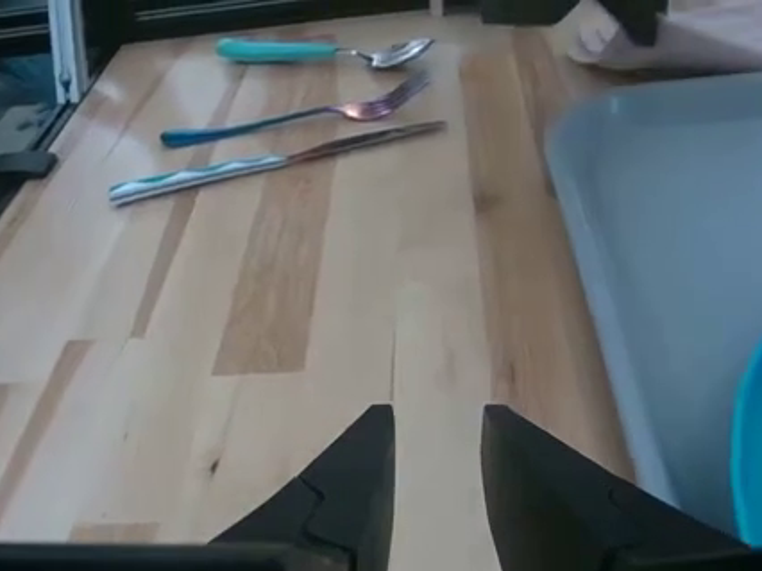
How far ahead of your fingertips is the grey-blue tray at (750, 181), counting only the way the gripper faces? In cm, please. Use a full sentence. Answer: The fingertips would draw level with the grey-blue tray at (750, 181) after a forward move of 23.0 centimeters.
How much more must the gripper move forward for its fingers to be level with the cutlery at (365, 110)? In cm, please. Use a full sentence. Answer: The axial distance from the jaws to the cutlery at (365, 110) is 35.4 centimeters.
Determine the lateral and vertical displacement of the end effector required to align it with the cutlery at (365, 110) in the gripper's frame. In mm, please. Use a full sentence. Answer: The alignment correction needed for the cutlery at (365, 110) in the tool frame is 22 millimeters left and 55 millimeters up.
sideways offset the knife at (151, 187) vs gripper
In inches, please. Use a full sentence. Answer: The left/right displacement of the knife at (151, 187) relative to the tool tip is 6.4 inches left.
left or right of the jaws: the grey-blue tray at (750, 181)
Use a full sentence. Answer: To bring the tool in line with the grey-blue tray at (750, 181), nudge it right.
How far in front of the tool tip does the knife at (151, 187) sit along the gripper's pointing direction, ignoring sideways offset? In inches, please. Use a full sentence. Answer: For the fingertips to be even with the knife at (151, 187), the arm must advance 11.5 inches.
